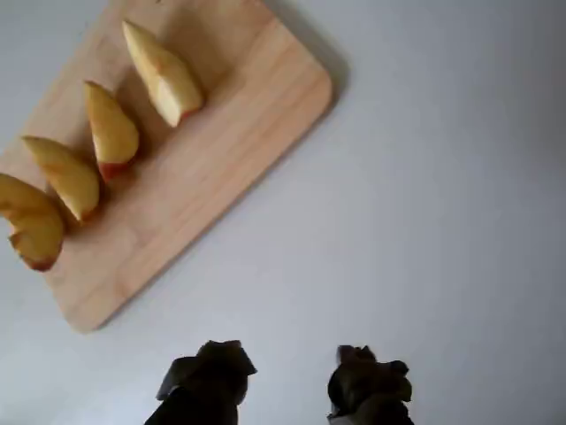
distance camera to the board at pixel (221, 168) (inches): 7.4
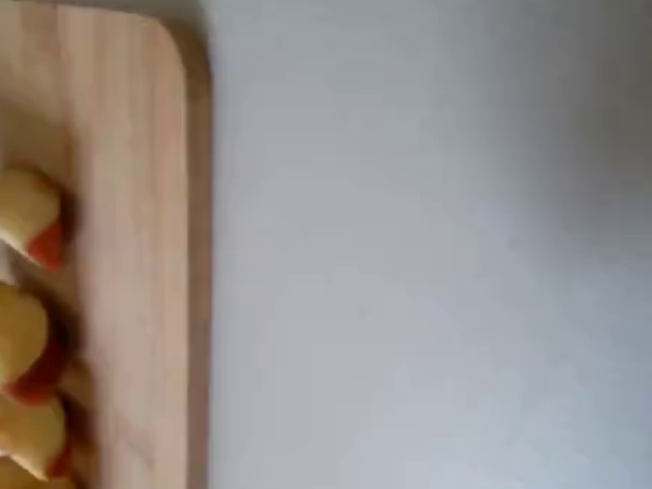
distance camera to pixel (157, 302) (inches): 6.8
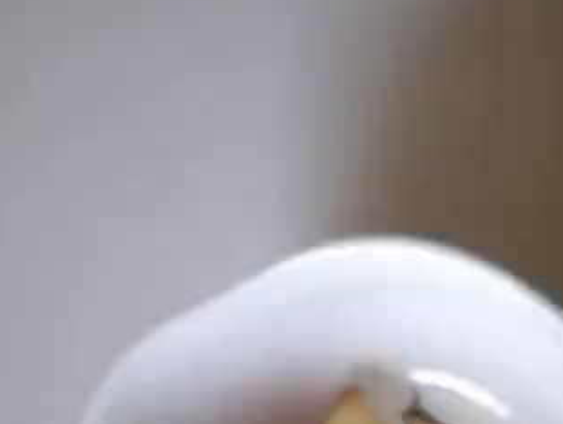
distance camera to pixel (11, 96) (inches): 9.4
